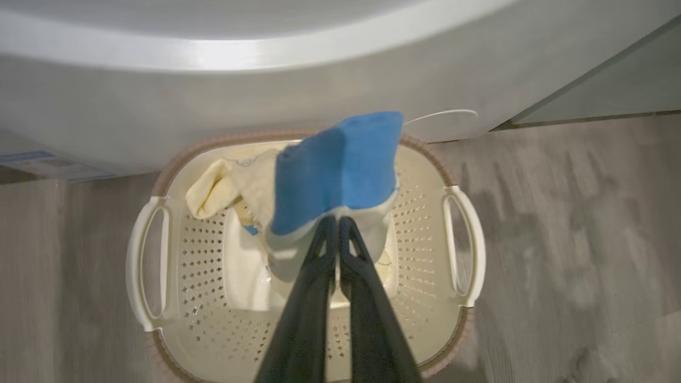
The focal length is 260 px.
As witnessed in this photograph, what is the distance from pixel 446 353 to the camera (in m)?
0.222

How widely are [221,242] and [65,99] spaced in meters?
0.245

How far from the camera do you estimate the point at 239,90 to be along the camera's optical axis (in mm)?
193

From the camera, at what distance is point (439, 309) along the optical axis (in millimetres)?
249

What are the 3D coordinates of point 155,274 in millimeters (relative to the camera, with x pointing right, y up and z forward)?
(-191, -91, 265)

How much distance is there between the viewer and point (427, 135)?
328 millimetres

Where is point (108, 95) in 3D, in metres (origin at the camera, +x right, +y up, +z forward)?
(-0.161, 0.064, 0.174)

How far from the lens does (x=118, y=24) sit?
0.444ft

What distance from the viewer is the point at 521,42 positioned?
165 millimetres

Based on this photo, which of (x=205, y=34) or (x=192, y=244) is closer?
(x=205, y=34)

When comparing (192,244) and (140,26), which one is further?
(192,244)

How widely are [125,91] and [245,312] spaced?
0.298 m

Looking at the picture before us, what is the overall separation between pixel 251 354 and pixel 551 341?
1.484ft

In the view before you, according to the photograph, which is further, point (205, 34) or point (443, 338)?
point (443, 338)

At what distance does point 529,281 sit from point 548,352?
11.1 cm

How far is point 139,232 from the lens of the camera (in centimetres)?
23.7

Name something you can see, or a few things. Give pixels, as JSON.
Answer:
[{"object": "basket", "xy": [461, 205]}]

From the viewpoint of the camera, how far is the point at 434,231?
0.883 feet
